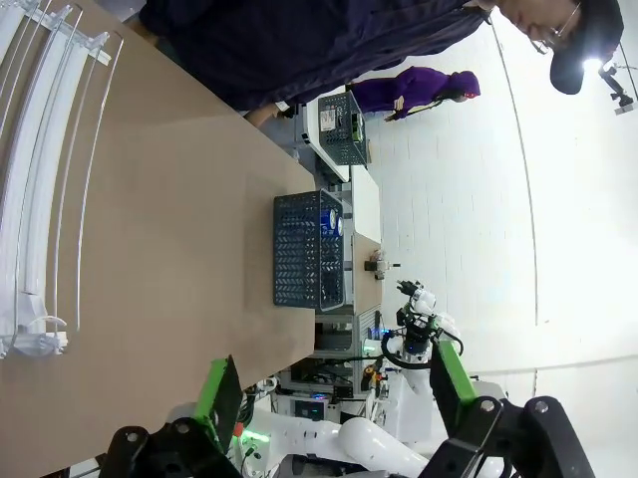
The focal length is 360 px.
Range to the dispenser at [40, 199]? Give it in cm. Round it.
Roughly 30 cm from the viewpoint.

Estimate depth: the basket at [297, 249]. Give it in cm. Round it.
Around 87 cm.

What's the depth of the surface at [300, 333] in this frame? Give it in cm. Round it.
107 cm.

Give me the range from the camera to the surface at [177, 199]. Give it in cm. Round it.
Depth: 55 cm.

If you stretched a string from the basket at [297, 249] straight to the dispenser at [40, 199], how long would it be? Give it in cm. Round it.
Roughly 61 cm in a straight line.

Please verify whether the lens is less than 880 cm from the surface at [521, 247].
Yes

